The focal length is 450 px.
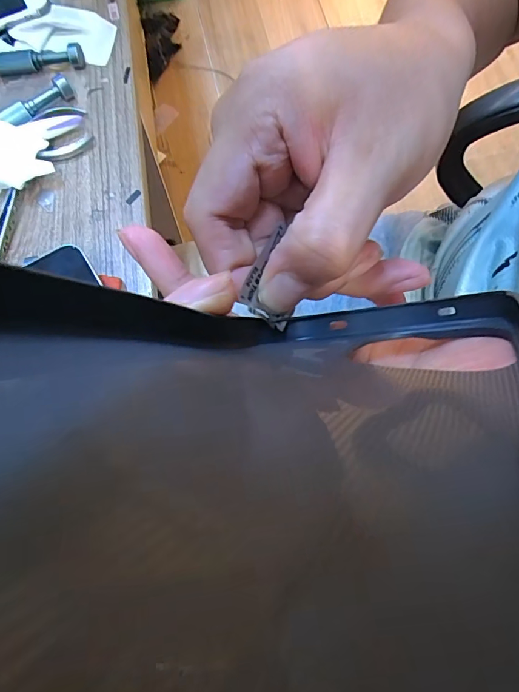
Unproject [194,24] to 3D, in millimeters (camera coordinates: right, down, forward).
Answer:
(-207, -1023, 1352)

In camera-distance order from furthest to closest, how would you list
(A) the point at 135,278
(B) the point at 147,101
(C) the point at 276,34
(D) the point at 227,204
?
(C) the point at 276,34
(B) the point at 147,101
(A) the point at 135,278
(D) the point at 227,204

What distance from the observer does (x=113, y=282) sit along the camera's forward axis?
0.861 ft

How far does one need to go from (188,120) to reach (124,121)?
1.064m

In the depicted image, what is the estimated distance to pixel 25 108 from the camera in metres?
0.328

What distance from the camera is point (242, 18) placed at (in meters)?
1.362

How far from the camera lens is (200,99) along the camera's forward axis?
4.300ft

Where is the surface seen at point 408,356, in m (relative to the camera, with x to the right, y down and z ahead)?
(0.052, 0.002, 0.160)

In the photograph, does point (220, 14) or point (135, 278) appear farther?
point (220, 14)

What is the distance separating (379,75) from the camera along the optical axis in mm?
146

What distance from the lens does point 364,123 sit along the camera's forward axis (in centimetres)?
14.6

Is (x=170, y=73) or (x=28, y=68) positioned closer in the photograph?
(x=28, y=68)

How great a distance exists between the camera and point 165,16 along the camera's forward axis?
1.292 meters

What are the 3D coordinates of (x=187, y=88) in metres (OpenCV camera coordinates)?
(-0.217, -0.779, 1.293)

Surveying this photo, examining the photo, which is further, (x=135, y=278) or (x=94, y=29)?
(x=94, y=29)

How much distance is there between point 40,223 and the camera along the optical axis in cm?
31.8

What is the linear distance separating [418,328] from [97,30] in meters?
0.386

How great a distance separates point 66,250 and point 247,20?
1.481m

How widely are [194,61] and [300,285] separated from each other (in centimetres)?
144.1

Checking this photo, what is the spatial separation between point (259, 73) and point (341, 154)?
3.9cm

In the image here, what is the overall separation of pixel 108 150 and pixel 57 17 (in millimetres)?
137

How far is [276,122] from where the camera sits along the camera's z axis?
144 mm

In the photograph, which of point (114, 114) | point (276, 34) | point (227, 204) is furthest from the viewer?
point (276, 34)
